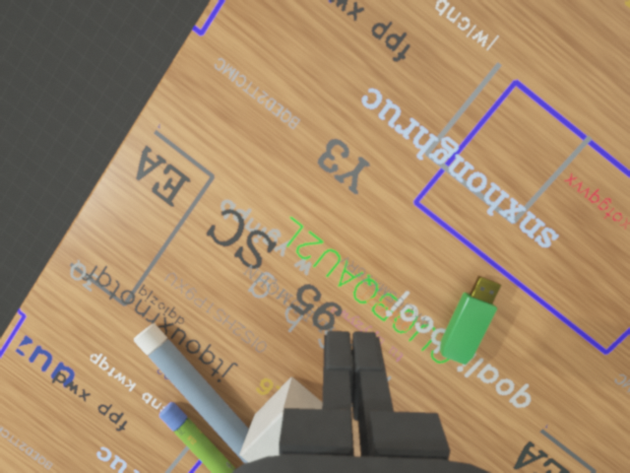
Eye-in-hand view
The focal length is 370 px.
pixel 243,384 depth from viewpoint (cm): 23.0
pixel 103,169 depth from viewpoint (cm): 107.6
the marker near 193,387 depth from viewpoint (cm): 21.8
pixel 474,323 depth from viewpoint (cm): 20.0
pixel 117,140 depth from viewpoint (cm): 105.8
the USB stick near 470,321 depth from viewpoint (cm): 20.0
